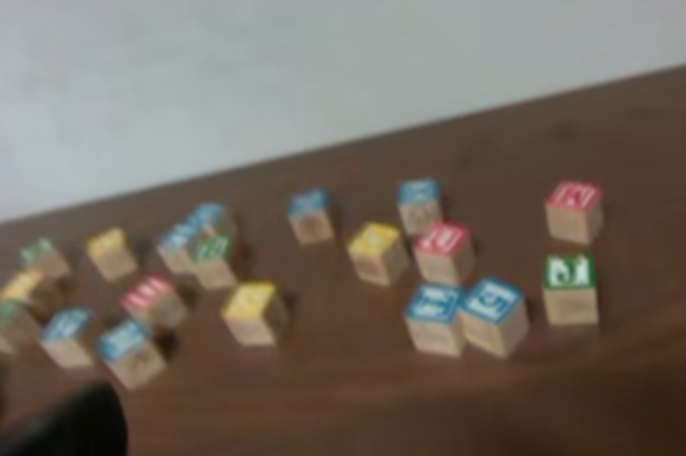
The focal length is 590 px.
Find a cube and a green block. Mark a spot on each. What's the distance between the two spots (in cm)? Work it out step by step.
Cube: pixel (575, 197), depth ≈ 41.4 cm
Green block: pixel (571, 272), depth ≈ 35.7 cm
Difference across the image ≈ 5.0 cm
Depth difference = 41.4 − 35.7 = 5.7 cm
Total distance = √(difference across the image² + depth difference²) = √(5.0² + 5.7²) = 7.6 cm
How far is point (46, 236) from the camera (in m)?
0.64
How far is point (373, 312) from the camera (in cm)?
41.6
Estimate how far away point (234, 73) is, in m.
0.59
